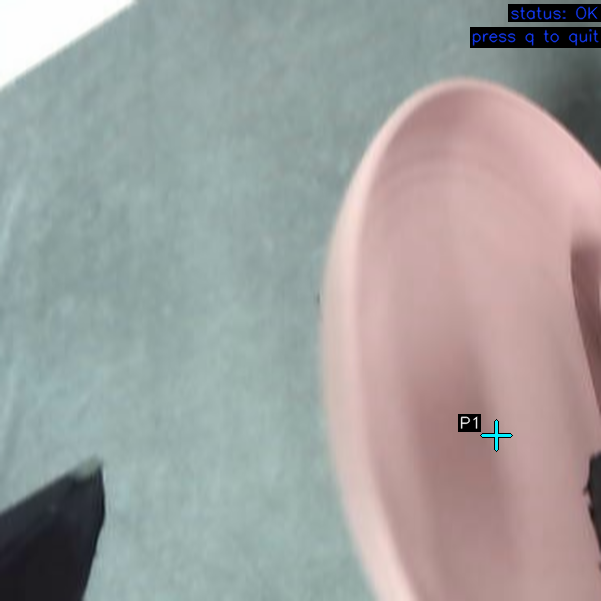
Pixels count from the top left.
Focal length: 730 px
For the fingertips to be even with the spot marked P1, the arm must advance 90 mm.
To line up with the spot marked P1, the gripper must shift right.
